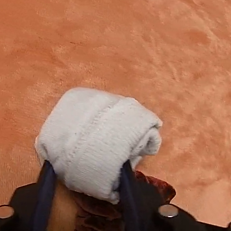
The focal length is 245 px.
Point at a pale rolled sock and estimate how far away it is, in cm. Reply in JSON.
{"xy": [95, 137], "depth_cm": 10.9}
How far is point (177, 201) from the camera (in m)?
0.149
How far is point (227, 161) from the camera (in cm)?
17.0
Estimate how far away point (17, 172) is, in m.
0.128
